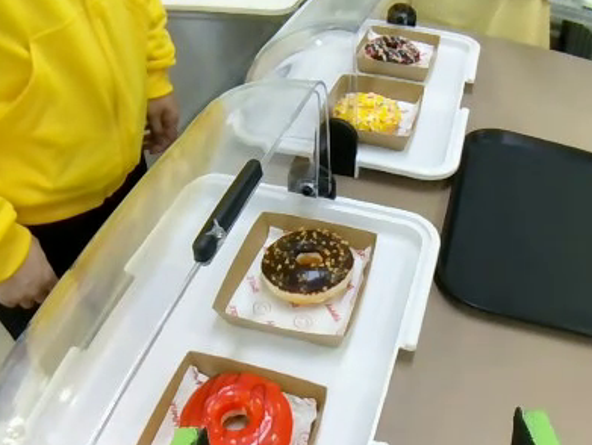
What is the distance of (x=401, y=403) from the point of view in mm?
462

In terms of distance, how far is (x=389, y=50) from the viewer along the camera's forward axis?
2.944ft

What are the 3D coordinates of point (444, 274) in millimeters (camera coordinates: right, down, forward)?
(158, 54, 564)

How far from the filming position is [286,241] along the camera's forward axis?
1.864 feet

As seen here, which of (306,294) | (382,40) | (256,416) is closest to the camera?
(256,416)

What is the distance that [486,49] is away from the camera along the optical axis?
1005 mm

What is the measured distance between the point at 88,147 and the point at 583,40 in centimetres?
228.6

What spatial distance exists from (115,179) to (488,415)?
53.0 centimetres

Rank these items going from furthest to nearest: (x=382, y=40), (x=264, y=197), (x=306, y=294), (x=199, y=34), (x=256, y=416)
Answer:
(x=199, y=34) > (x=382, y=40) > (x=264, y=197) > (x=306, y=294) > (x=256, y=416)

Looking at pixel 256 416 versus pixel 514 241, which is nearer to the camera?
pixel 256 416

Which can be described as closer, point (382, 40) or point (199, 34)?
point (382, 40)

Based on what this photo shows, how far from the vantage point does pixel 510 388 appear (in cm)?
46.6

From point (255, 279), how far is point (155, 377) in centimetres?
14.6

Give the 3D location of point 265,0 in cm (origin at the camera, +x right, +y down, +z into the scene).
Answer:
(-6.5, -45.0, 104.9)

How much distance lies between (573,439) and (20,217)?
653mm

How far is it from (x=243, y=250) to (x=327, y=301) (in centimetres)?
10.3

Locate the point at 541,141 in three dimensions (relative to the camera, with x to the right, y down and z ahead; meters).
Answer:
(0.355, -0.125, 0.739)

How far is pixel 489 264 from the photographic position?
1.903ft

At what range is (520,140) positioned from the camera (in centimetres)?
74.7

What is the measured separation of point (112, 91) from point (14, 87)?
0.421 ft

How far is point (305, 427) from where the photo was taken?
433 mm

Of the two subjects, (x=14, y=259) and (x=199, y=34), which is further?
(x=199, y=34)

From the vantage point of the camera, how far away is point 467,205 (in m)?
0.652
